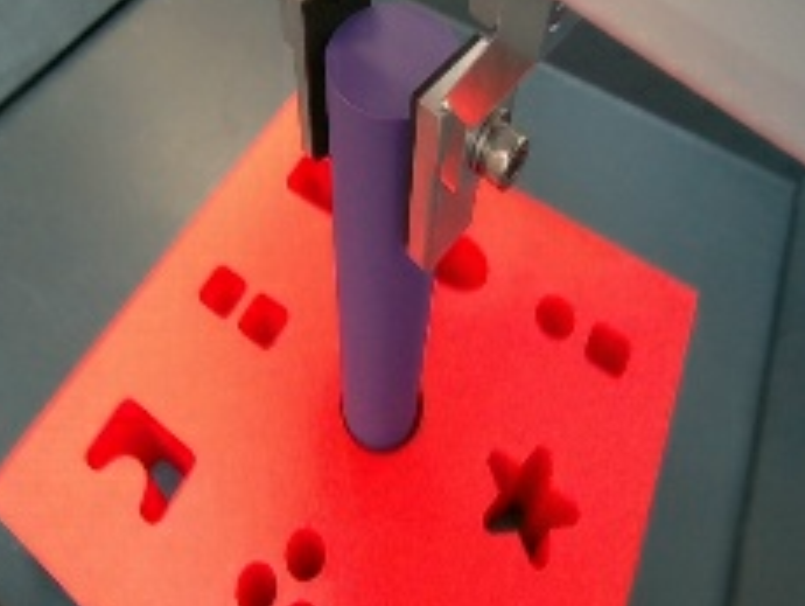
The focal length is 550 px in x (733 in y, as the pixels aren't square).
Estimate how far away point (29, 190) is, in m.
0.362
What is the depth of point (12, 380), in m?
0.299
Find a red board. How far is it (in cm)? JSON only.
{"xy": [197, 485], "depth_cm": 21.9}
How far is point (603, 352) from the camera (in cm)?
25.9
